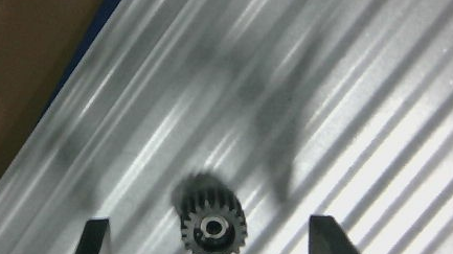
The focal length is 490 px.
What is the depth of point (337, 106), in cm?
16.0
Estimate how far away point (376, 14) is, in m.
0.15
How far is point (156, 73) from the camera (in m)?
0.16
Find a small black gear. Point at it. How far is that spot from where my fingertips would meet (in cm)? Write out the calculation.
Where the fingertips would meet: at (208, 240), depth ≈ 16.0 cm
Small black gear: at (213, 225), depth ≈ 15.9 cm
Ahead = object depth - fingertip depth = 15.9 - 16.0 = -0.1 cm
Right of the fingertips ≈ 0.2 cm
Down from the fingertips ≈ -0.5 cm
Total distance = √(ahead² + right² + down²) = √((-0.1)² + 0.2² + (-0.5)²) = 0.5 cm
